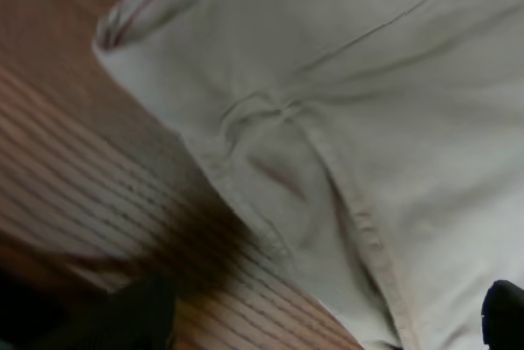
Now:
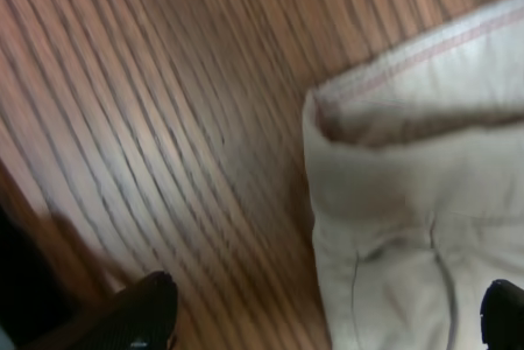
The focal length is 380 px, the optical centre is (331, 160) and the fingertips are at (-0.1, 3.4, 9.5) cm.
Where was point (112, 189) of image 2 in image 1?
[13, 187]
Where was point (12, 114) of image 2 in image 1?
out of view
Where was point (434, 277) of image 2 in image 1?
[294, 134]
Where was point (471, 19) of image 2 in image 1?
out of view
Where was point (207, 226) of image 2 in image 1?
[121, 190]
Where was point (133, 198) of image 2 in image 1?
[36, 187]
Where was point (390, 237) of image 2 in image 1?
[232, 117]
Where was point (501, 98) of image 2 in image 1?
out of view
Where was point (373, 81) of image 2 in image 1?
out of view
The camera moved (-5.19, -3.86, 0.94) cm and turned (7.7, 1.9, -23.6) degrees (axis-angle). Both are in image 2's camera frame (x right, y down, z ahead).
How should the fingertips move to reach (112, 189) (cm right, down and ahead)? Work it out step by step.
Same point in image 1: (13, 187)
Lens distortion: small
Without the rotation = (13, 187) rotated by (-7.7, -1.9, 23.6) degrees = (-1, 102)
Disparity in x = -1 - 112 = -113 px
Pixels from centre = -1 - 331 = -332 px
Depth = (focal length · move right - pixels from centre · move ahead) / disparity = (380 · (-5.19) - (-332) · 0.94) / (-113) = (-1972.2 - (-312.08)) / (-113) = -1660.12 / (-113) = 14.7 cm
Right of the camera = (x - centre x) · depth / focal length = (112 - 331) · 14.7 / 380 = -8.5 cm
Down from the camera = (y - centre y) · depth / focal length = (189 - 160) · 14.7 / 380 = 1.1 cm
From the fingertips = (right, down, depth) - fingertips = (-8.5, 1.1, 14.7) - (-0.1, 3.4, 9.5) = (-8.4, -2.3, 5.2) cm
Between the fingers? no
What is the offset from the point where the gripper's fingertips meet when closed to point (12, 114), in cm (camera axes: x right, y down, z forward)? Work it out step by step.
Same point in image 1: out of view, so can't triangulate
Depth by eye ≈ 13.8 cm
Right of the camera ≈ -11.8 cm
Down from the camera ≈ -1.7 cm
From the fingertips = (right, down, depth) - fingertips = (-11.8, -1.7, 13.8) - (-0.1, 3.4, 9.5) = (-11.7, -5.1, 4.3) cm
Between the fingers? no
